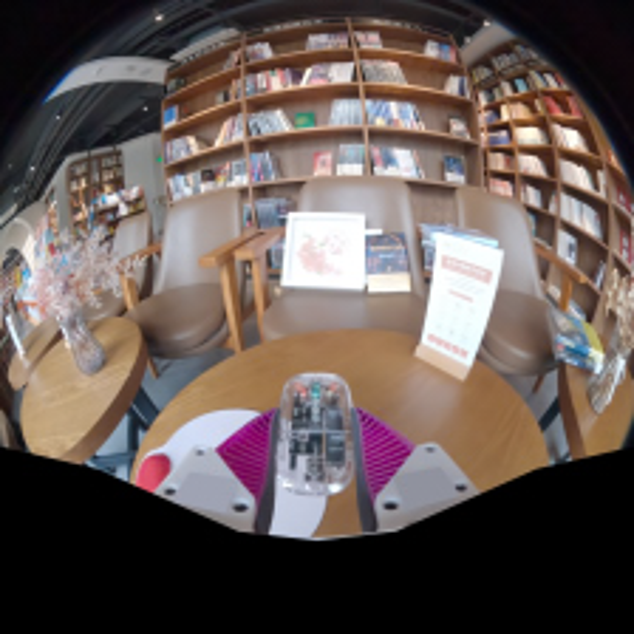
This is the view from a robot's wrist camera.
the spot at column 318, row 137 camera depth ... 160 centimeters
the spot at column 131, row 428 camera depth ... 69 centimeters
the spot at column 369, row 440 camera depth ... 11 centimeters
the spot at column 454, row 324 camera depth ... 35 centimeters
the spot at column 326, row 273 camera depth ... 89 centimeters
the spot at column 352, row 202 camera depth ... 90 centimeters
